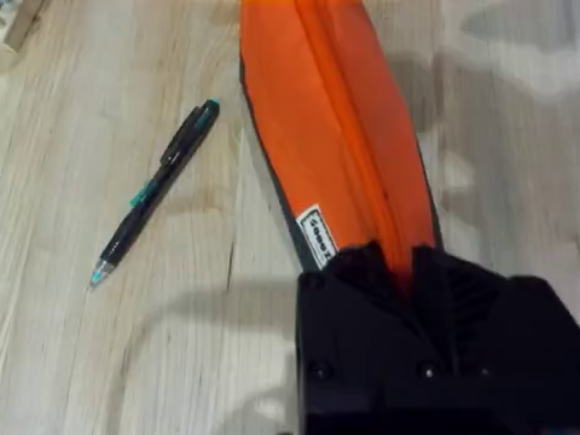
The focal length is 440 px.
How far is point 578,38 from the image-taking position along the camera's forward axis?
303 millimetres

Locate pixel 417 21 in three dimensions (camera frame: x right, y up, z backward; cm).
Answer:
(9.2, 14.1, -31.7)

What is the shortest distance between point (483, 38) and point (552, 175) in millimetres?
108

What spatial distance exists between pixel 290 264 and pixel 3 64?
0.271m

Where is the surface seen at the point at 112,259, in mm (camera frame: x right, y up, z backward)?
(-112, -27, -279)

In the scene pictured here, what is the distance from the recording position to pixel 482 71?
301 millimetres

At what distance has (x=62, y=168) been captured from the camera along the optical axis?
1.009 ft

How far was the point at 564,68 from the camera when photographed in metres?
0.297

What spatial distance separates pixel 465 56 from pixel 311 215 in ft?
0.600

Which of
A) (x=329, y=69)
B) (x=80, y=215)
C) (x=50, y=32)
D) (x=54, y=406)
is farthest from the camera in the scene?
(x=50, y=32)

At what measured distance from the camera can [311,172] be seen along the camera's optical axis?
20.9cm

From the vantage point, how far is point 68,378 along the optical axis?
26.7 centimetres

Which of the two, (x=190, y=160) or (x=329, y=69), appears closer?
(x=329, y=69)

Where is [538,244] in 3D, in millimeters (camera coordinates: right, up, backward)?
(150, -16, -266)

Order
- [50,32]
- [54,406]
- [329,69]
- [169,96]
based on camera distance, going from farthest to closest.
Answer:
[50,32]
[169,96]
[54,406]
[329,69]

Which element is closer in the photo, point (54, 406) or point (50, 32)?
point (54, 406)

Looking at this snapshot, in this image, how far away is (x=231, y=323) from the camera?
268 mm

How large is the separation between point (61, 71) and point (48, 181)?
0.088 m

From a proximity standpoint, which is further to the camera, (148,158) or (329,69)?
(148,158)

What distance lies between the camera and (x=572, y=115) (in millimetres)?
287

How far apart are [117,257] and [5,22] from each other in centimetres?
20.3

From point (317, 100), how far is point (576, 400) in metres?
0.147

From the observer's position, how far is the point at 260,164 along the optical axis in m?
0.295
